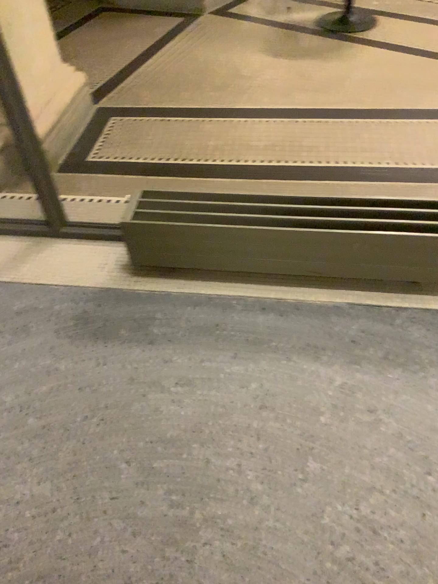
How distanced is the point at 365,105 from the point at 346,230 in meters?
1.53

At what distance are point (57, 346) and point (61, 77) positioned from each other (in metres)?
1.80

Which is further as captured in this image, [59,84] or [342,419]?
[59,84]

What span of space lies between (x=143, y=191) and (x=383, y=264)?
2.96 ft

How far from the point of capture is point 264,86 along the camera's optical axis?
9.92 feet

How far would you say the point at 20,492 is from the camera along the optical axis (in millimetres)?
1327

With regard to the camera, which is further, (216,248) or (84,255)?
(84,255)

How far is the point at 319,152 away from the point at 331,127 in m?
0.26

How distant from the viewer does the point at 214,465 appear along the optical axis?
1.35 m

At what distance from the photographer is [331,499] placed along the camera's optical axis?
4.17 feet

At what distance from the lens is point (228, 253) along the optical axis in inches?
67.0

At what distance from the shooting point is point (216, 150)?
8.41ft

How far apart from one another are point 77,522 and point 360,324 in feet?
3.50

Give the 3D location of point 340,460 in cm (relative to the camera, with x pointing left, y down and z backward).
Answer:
(-34, 48, -134)

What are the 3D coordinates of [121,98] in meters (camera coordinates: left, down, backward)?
(0.61, -1.19, -3.06)

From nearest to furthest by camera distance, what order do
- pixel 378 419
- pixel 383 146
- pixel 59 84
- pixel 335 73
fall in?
pixel 378 419 → pixel 383 146 → pixel 59 84 → pixel 335 73

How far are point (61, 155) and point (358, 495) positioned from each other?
2178mm

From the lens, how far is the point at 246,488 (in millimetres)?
1300

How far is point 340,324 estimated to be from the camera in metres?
1.67

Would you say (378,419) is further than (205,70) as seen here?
No

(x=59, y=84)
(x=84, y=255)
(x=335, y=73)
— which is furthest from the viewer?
(x=335, y=73)

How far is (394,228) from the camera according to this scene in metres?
1.56

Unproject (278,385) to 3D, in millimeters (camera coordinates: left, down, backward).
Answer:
(-190, 314, -1519)
